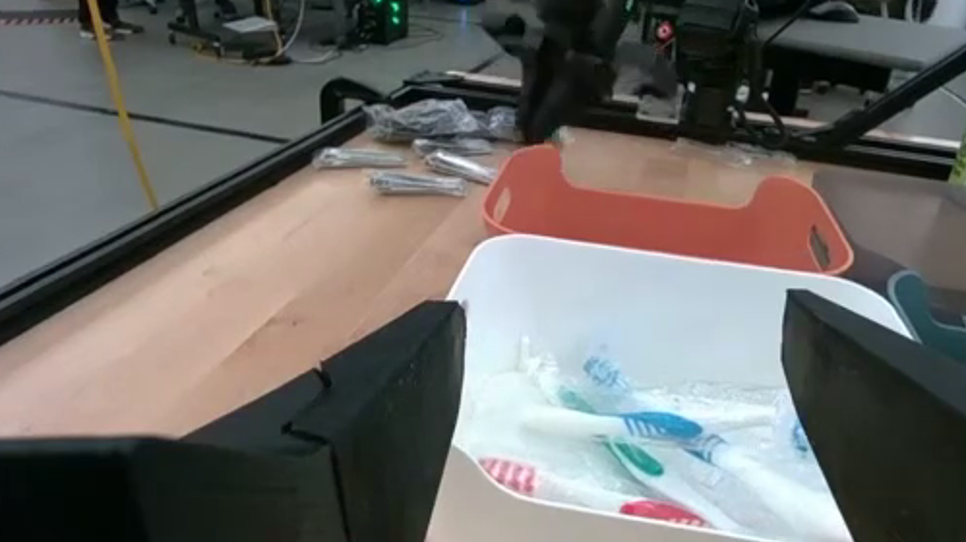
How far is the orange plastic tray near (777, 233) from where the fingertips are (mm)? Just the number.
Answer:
350
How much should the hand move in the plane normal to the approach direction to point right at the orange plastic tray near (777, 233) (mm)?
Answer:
right by 135, then down by 112
